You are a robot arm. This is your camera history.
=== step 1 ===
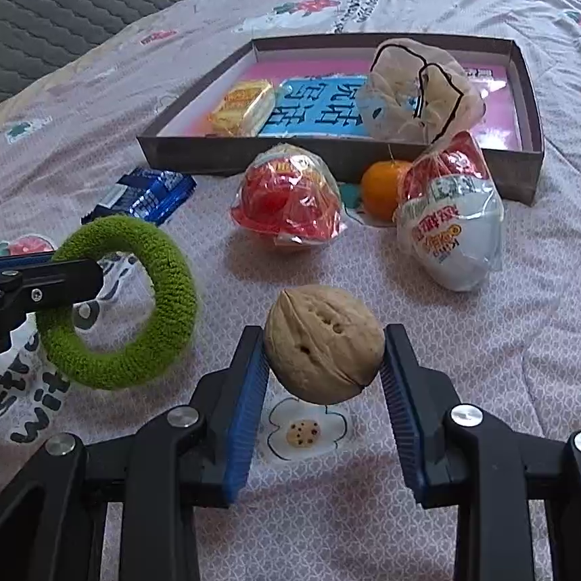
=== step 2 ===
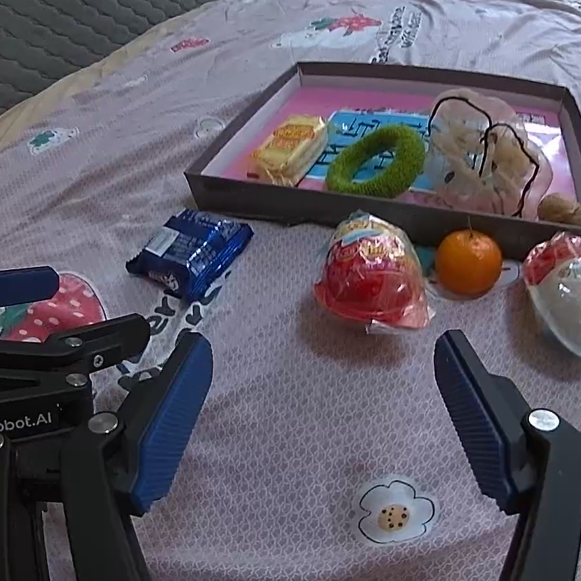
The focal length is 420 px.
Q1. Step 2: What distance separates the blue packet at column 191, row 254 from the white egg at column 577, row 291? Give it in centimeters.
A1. 21.3 cm or so.

